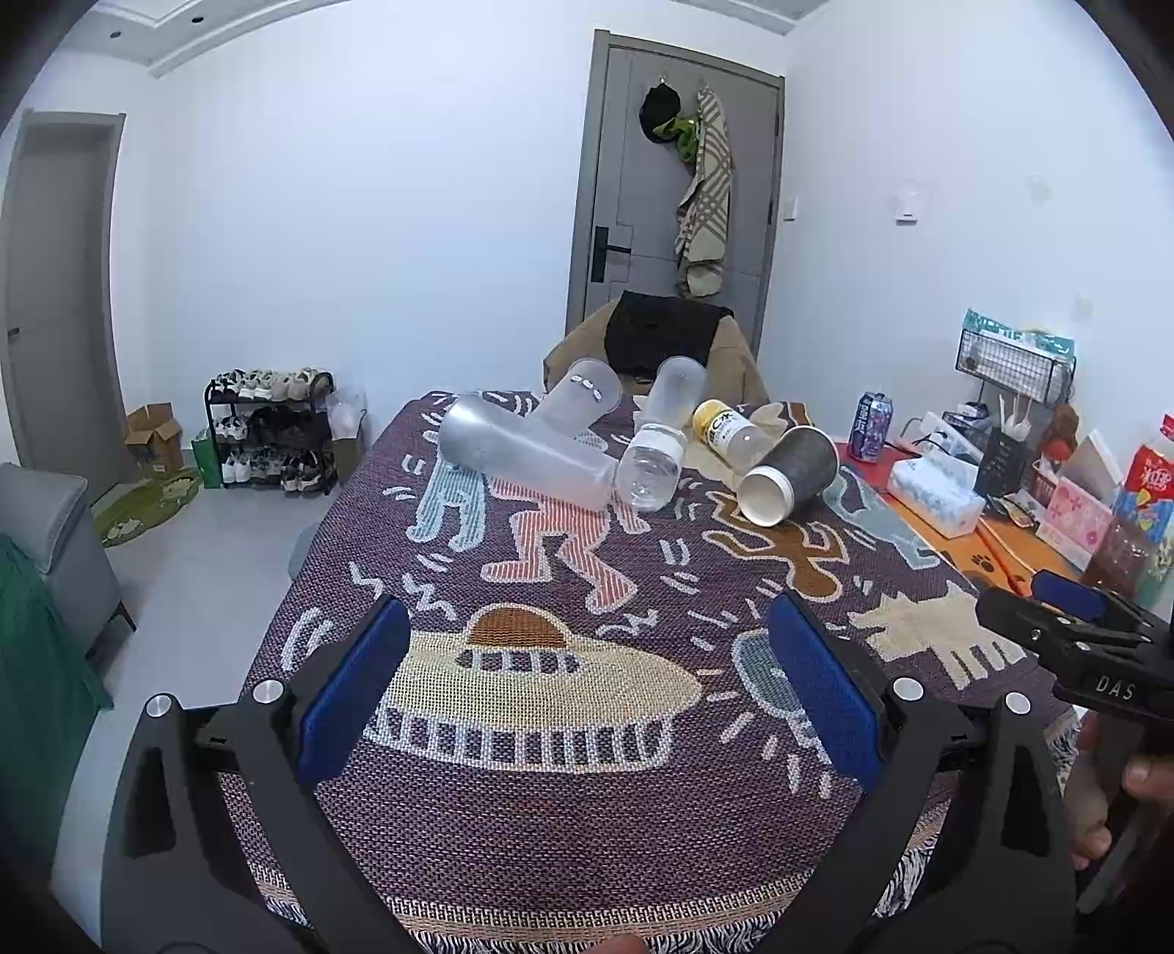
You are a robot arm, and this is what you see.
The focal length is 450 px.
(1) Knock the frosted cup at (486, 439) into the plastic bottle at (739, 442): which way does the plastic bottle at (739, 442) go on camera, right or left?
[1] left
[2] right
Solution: 2
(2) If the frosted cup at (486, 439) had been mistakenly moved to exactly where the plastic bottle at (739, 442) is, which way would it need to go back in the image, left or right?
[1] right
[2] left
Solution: 2
